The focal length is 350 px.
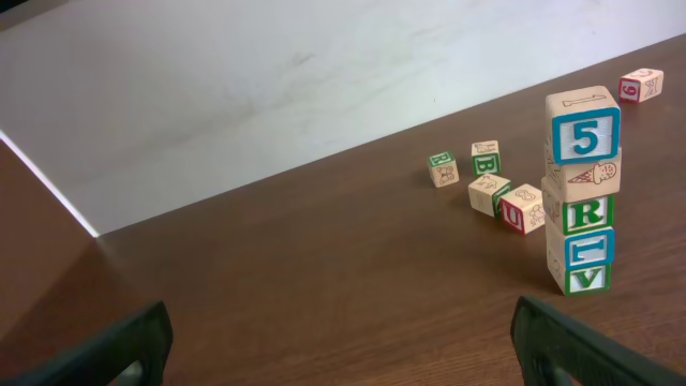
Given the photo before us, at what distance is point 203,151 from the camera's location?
61.7 centimetres

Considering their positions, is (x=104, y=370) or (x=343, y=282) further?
(x=343, y=282)

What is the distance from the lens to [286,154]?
0.627 m

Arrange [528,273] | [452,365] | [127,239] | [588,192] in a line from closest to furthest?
[588,192] < [452,365] < [528,273] < [127,239]

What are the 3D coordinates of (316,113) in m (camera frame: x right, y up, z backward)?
(-0.046, 0.137, -0.593)

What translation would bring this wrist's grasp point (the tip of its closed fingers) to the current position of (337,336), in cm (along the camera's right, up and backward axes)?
(-0.5, -8.9, -20.5)

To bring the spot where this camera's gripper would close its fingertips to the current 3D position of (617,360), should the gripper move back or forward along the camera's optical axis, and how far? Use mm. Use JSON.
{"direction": "back", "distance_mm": 32}

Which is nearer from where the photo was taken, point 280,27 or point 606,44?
point 280,27

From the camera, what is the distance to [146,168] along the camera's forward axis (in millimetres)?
628

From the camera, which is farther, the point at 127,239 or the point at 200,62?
the point at 127,239

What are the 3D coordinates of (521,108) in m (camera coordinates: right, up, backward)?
(0.273, 0.130, -0.532)

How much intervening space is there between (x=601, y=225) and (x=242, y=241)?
40.6 cm

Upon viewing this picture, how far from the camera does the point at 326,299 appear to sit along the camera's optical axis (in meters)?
0.339

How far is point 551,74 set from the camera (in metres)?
0.580

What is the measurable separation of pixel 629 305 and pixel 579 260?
0.161 feet

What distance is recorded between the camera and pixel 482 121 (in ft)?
1.775

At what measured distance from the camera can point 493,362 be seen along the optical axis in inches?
9.35

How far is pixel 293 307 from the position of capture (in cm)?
34.5

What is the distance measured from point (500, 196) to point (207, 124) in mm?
477

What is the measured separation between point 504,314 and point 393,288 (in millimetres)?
96

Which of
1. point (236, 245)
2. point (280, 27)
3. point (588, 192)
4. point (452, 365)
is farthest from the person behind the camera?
point (280, 27)

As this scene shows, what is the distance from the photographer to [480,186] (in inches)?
14.02

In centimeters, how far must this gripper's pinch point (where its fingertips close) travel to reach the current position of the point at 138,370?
5.1

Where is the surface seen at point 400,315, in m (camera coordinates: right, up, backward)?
(0.048, -0.104, -0.295)

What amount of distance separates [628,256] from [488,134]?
0.268m

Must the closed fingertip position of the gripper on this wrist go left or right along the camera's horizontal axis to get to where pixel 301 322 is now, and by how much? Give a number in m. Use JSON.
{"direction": "left", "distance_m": 0.039}

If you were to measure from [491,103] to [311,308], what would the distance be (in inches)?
17.93
